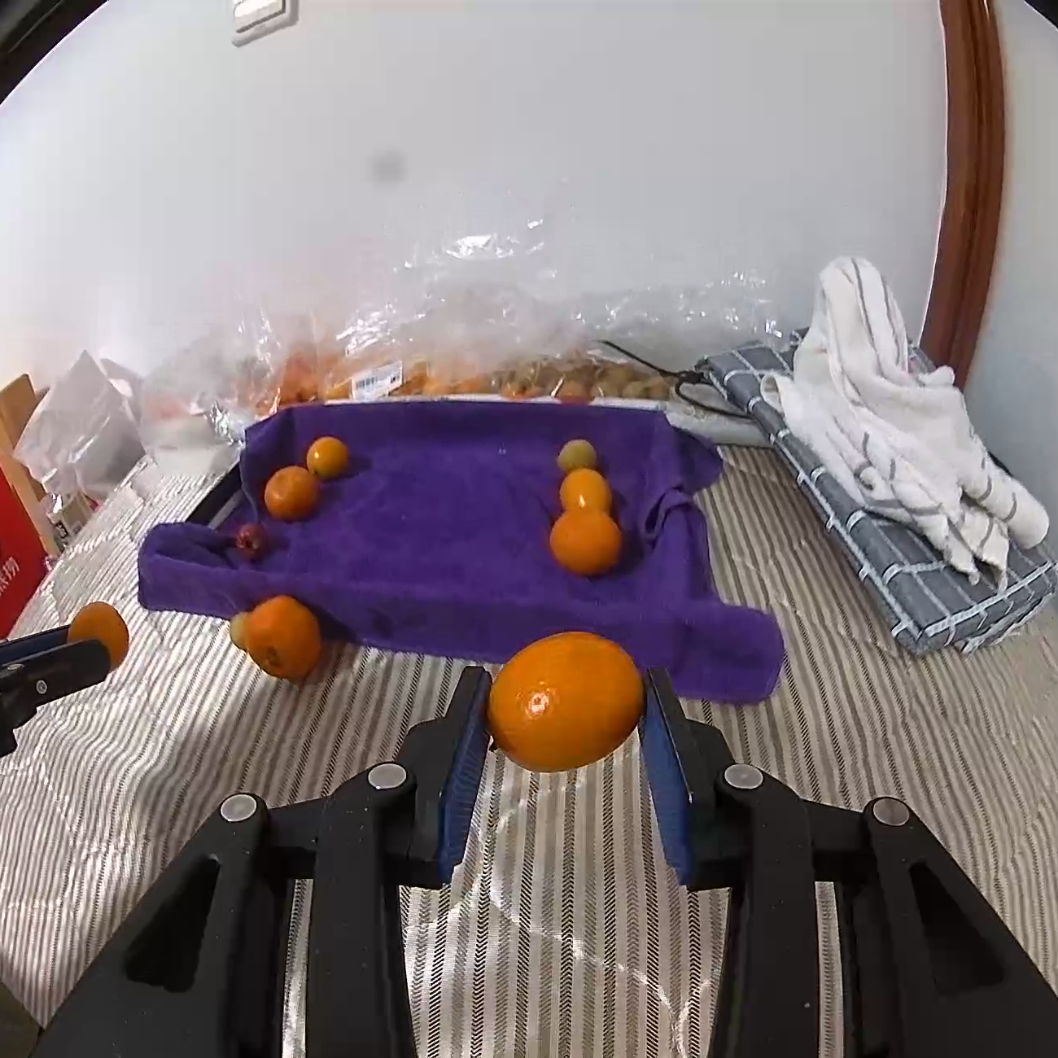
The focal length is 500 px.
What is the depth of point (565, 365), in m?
0.426
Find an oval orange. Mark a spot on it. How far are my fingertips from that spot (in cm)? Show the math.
Where the fingertips would meet: at (569, 692), depth ≈ 12.9 cm
Oval orange: at (566, 702), depth ≈ 10.0 cm
Ahead = object depth - fingertip depth = 10.0 - 12.9 = -2.9 cm
Right of the fingertips ≈ -0.1 cm
Down from the fingertips ≈ -0.6 cm
Distance = √(ahead² + right² + down²) = √((-2.9)² + (-0.1)² + (-0.6)²) = 3.0 cm
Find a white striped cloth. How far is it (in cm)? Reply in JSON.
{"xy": [906, 440], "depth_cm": 26.3}
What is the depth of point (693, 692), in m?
0.224
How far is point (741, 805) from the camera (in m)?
0.070
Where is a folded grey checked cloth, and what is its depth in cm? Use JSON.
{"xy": [906, 562], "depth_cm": 25.1}
